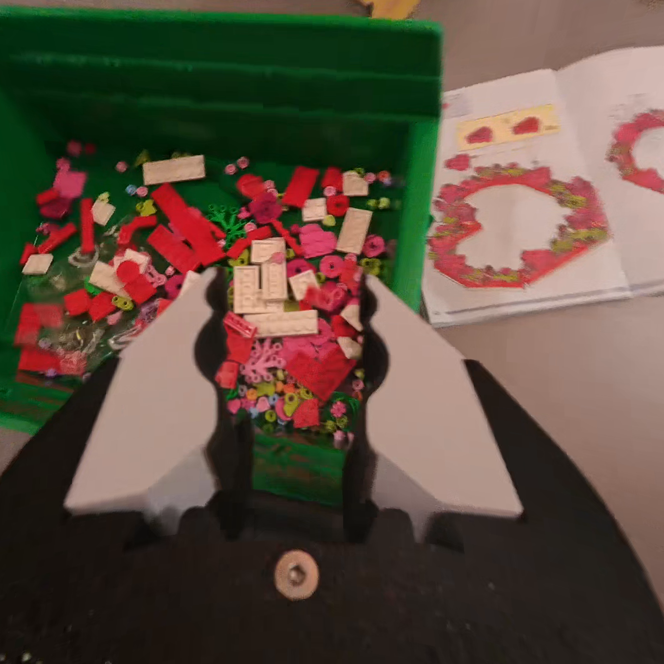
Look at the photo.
- please estimate depth for point 424,315
I need it in cm. Tell me briefly.
- 25.3cm.
- depth of point 584,170
I need it in cm. Answer in a sentence.
- It's about 26.7cm away.
- Compute the depth difference, point 608,40 minus point 565,615. I need it in cm. Tell me briefly.
- Roughly 23.2cm.
